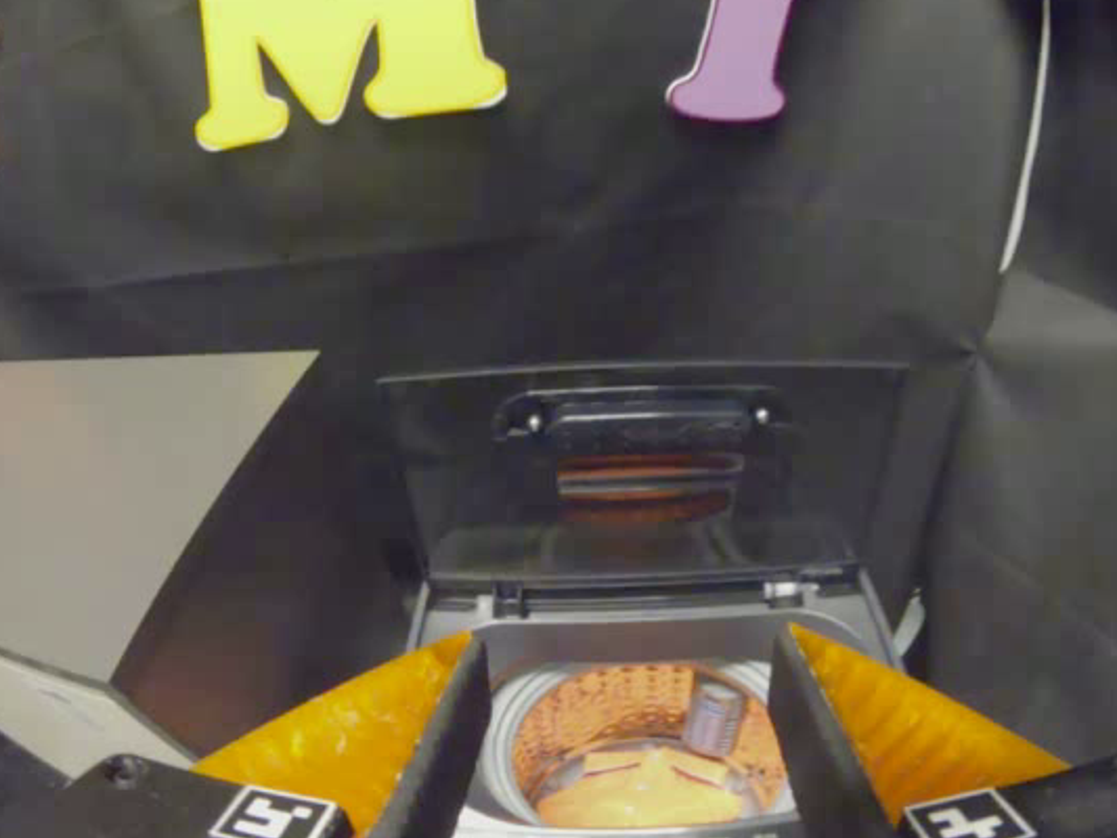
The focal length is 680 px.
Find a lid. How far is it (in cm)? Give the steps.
Pixel: (600, 478)
Opposite edges: (408, 482), (883, 469)
Apparent span = sqrt((883 - 408)**2 + (482 - 469)**2) = 475 px
Real span ~ 33.8 cm
Distance = focal length * real span / apparent span = 680 * 33.8 / 475 = 48.4 cm
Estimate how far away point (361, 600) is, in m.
0.446
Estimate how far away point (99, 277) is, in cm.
64.6
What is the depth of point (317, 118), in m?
0.615
